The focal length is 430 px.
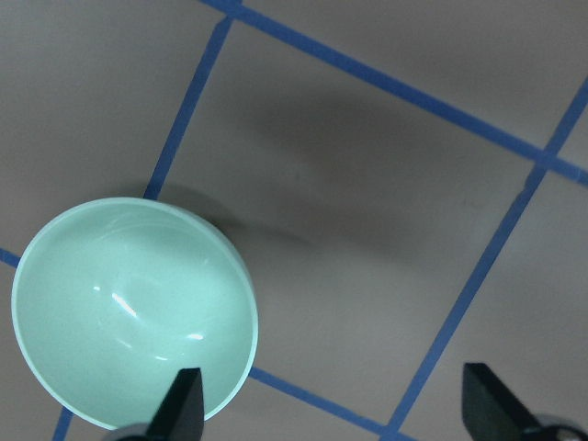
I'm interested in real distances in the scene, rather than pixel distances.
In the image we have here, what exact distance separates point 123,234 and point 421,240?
20.6 cm

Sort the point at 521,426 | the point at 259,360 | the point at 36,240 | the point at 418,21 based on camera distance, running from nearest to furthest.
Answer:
the point at 521,426
the point at 36,240
the point at 418,21
the point at 259,360

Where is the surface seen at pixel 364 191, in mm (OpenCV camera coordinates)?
(47, -21, 294)

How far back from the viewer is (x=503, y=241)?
0.956 feet

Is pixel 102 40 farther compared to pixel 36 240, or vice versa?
pixel 102 40

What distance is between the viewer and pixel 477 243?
0.962 ft

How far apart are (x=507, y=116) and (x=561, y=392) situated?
20.2 cm

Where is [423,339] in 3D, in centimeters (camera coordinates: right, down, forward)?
(9.1, 8.5, 30.7)

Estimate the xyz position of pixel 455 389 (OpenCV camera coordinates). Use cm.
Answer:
(11.6, 12.2, 31.2)

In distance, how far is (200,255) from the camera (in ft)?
0.979

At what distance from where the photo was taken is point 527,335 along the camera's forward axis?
301 millimetres

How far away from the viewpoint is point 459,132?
0.926 ft

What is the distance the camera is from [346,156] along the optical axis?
0.291 m

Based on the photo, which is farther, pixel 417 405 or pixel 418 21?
pixel 417 405

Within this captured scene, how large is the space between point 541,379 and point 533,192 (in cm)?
13.6

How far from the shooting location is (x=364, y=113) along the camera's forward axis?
0.285 meters

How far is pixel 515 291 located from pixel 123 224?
0.275 meters

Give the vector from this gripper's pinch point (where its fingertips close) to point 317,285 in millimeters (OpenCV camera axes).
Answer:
(3, -12, 147)

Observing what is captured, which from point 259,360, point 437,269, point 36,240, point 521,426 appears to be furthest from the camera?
point 259,360

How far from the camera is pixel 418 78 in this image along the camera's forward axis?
280 mm

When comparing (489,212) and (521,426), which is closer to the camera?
(521,426)

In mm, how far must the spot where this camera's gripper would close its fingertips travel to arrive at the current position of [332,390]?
174

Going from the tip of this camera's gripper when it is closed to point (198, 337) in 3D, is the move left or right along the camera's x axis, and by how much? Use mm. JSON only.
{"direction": "left", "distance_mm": 83}

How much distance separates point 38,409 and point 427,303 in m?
0.317

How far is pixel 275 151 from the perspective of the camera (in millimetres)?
293

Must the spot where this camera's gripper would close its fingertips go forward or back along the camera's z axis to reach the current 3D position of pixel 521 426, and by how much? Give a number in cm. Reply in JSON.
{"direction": "back", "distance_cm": 5.1}

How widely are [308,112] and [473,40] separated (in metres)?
0.115
